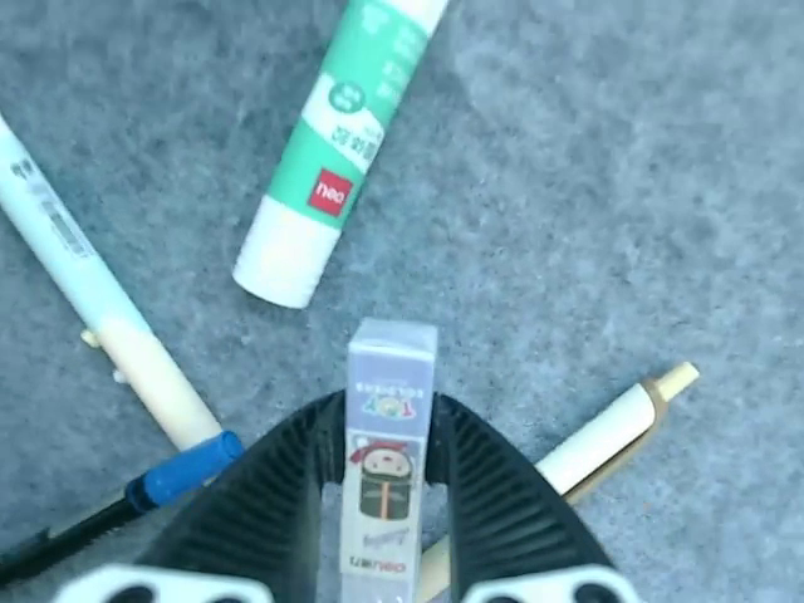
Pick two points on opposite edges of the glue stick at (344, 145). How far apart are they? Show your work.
Physical size ≈ 1.9 cm
Edge pixels: (297, 123), (373, 158)
Apparent size = √((373 - 297)² + (158 - 123)²) = 84 px
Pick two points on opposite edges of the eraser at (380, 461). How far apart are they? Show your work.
Physical size ≈ 1.6 cm
Edge pixels: (345, 459), (424, 465)
Apparent size = √((424 - 345)² + (465 - 459)²) = 79 px
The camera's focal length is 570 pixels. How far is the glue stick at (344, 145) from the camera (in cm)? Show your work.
Depth = focal length × physical size / apparent size = 570 × 1.9 / 84 = 12.9 cm
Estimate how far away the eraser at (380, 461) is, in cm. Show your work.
Depth = focal length × physical size / apparent size = 570 × 1.6 / 79 = 11.5 cm
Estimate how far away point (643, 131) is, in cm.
14.2
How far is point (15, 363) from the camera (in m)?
0.16
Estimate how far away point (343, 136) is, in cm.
12.6
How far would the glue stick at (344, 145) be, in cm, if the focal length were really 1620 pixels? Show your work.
Depth = focal length × physical size / apparent size = 1620 × 1.9 / 84 = 36.6 cm
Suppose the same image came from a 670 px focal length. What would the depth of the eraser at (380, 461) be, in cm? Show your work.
Depth = focal length × physical size / apparent size = 670 × 1.6 / 79 = 13.6 cm
